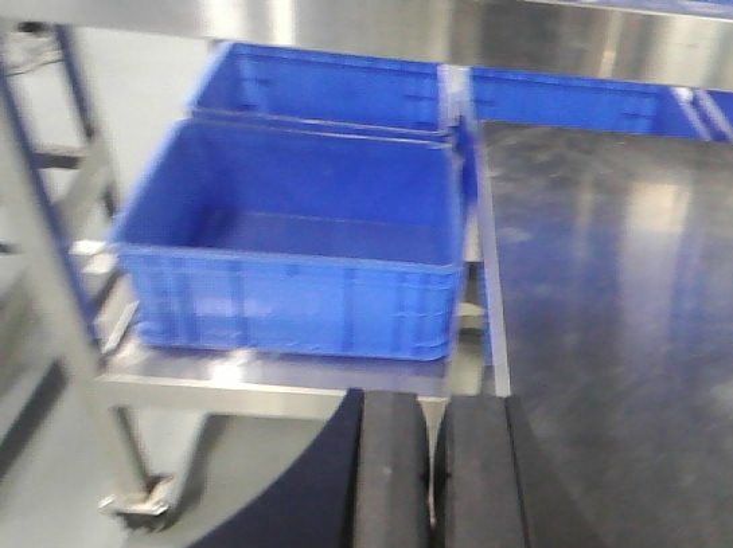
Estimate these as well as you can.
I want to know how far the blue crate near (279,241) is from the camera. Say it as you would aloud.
one thousand sixty-two millimetres
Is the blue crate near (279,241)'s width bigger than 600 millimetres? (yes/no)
no
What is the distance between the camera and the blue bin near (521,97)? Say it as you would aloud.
one thousand two hundred five millimetres
